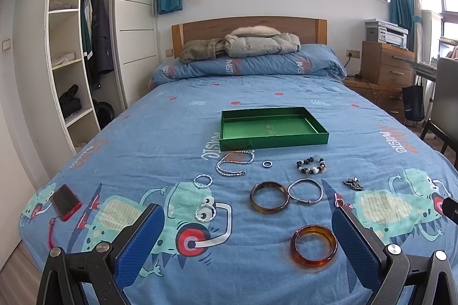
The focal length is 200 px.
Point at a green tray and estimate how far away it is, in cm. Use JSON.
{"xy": [278, 126], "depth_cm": 63.1}
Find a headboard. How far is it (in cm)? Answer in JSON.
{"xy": [312, 31], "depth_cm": 165.0}
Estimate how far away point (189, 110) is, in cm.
81.3
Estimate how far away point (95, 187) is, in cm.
40.7
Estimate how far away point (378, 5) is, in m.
1.421
